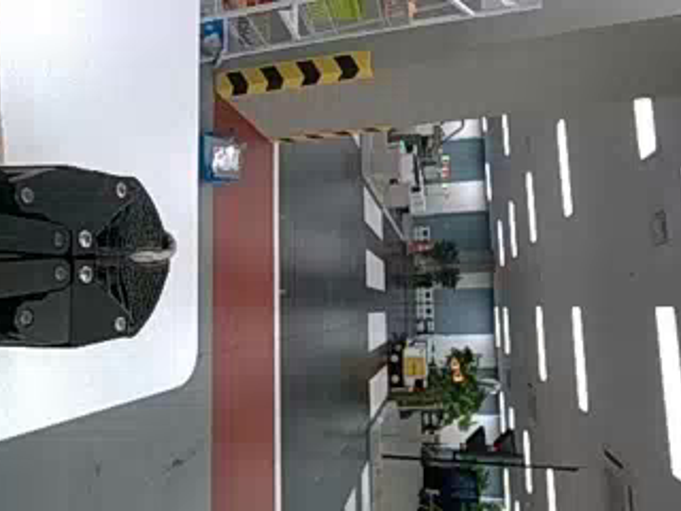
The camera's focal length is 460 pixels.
the depth at pixel (371, 409), in feet? Answer: 21.5
the depth at pixel (499, 486), in feet? Answer: 36.2
the depth at pixel (441, 292), in feet? Answer: 39.3
the depth at pixel (424, 250), in feet? Answer: 39.5
the depth at pixel (648, 50), in feet? Answer: 6.9
the depth at pixel (288, 284), in feet? Answer: 11.0
Say the depth of pixel (675, 248). I need it in feet. Answer: 11.1
